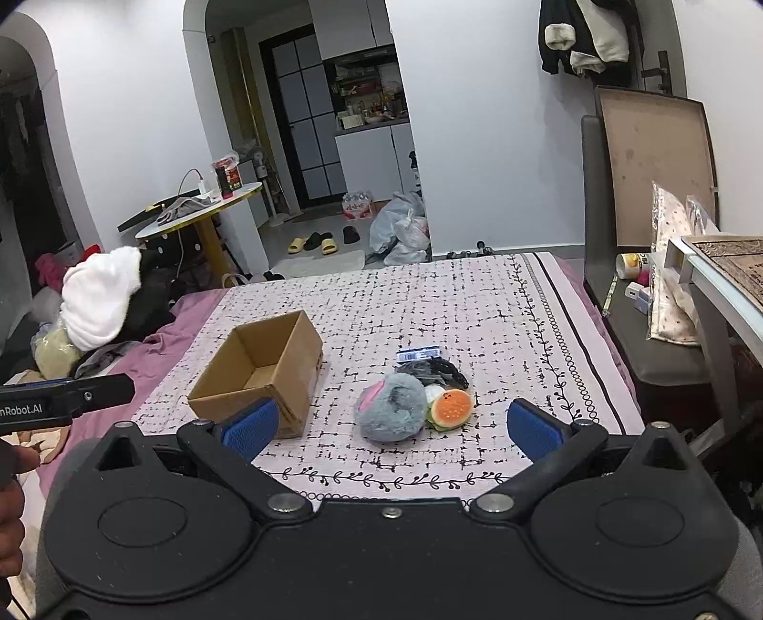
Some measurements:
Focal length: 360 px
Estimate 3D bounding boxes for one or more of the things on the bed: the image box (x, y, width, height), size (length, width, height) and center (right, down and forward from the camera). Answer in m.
1. grey plush toy: [355, 373, 73, 70], [0.091, 0.056, 0.081], [0.018, 0.137, 0.435] m
2. orange round plush toy: [430, 389, 44, 41], [0.058, 0.037, 0.040], [0.094, 0.136, 0.446] m

